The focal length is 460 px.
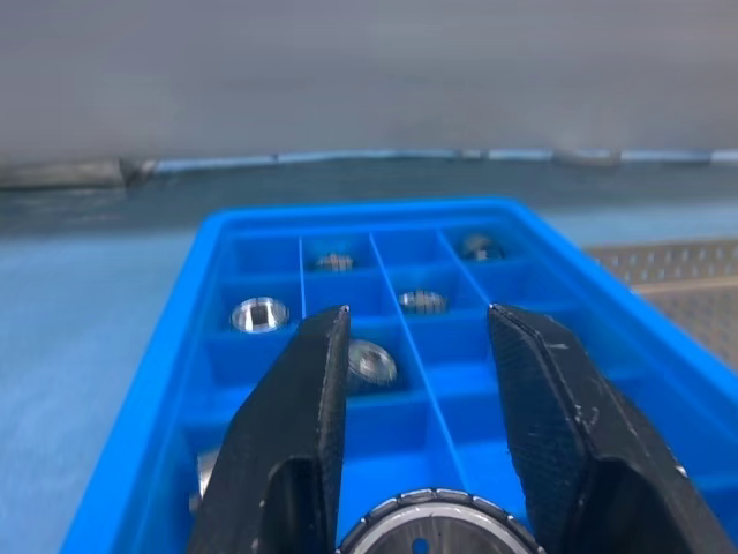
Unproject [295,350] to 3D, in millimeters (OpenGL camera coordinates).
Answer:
(-13, -12, -78)

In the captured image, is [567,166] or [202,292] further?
[567,166]

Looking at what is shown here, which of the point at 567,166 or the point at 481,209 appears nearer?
the point at 481,209

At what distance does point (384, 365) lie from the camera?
21.8 cm

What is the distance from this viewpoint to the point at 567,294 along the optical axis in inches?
10.21

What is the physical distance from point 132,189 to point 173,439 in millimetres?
485

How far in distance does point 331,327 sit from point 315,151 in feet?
1.803

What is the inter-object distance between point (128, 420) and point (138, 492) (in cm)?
3.1

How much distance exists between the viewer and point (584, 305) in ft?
0.806

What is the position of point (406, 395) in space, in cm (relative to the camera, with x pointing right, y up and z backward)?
(1.7, -5.4, -21.0)

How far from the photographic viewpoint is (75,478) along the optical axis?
196 millimetres

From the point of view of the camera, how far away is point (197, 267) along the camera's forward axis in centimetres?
25.3

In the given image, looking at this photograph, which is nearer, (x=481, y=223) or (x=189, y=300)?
(x=189, y=300)

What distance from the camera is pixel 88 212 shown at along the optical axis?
19.02 inches

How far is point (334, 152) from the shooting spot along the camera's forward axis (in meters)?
0.612

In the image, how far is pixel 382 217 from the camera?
33.2 cm

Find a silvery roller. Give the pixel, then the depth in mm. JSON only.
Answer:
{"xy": [438, 530], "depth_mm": 72}

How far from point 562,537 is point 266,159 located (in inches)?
23.61
